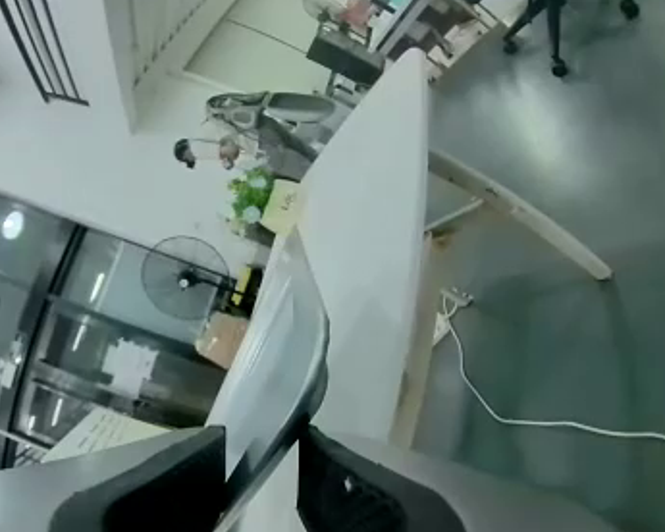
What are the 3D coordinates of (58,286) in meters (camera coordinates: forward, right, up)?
(2.220, -2.851, -0.165)

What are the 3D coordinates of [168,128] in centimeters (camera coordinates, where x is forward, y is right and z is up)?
(287.7, -181.3, 165.6)

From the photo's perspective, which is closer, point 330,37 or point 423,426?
point 423,426

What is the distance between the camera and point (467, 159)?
4.505 ft

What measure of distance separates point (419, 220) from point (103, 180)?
3.417 meters

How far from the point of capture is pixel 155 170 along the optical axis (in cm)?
272.5

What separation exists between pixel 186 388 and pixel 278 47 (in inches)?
195.21

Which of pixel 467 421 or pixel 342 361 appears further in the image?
pixel 467 421

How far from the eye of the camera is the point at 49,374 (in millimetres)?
1977

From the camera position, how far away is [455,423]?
876 millimetres

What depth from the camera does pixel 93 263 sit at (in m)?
2.470

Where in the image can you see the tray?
[282,367]

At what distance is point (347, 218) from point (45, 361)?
3.491 meters

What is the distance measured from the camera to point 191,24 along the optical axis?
3258 mm

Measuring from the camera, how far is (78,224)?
7.998ft

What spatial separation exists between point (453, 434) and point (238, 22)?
5513 millimetres

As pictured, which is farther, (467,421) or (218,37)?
(218,37)

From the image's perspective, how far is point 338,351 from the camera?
28.7 centimetres
